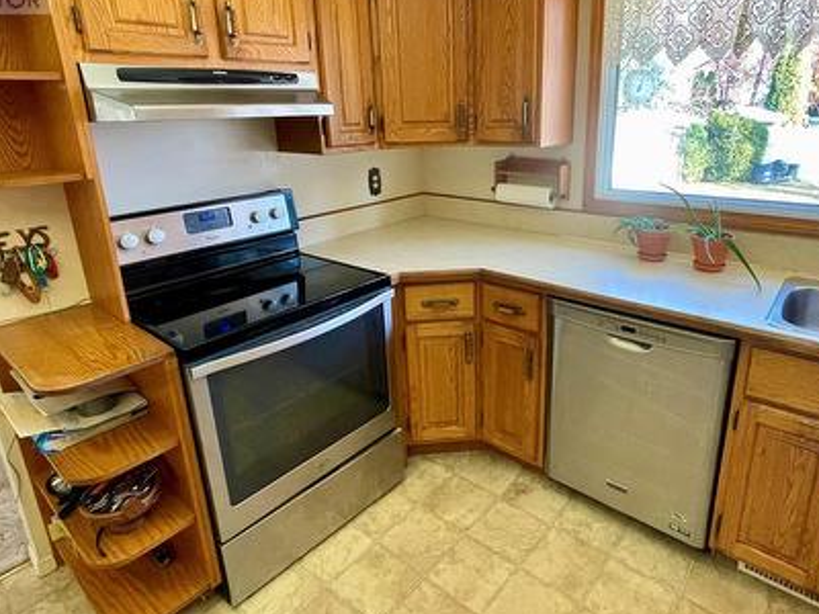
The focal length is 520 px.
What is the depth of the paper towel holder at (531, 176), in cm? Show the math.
Opposite edges: (493, 172), (570, 180)
Real size ≈ 36.0 cm
Size in pixels = √((570 - 493)² + (180 - 172)²) = 77 px
Depth = focal length · real size / size in pixels = 520 · 36.0 / 77 = 243.1 cm
